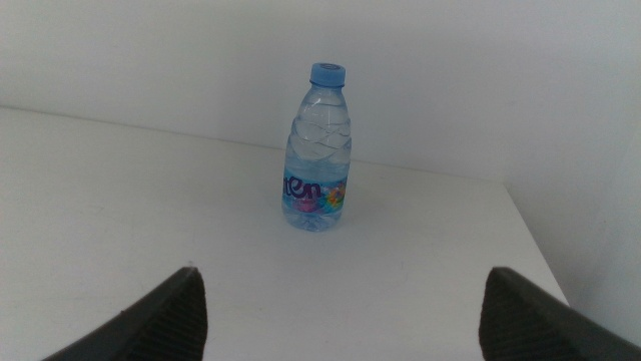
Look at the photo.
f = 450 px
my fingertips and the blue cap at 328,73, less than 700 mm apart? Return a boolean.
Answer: true
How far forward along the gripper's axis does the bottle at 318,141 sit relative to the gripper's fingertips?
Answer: 30.8 cm ahead.
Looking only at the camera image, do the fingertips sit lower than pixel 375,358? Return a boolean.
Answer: False.
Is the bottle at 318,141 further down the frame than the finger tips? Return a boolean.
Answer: False.
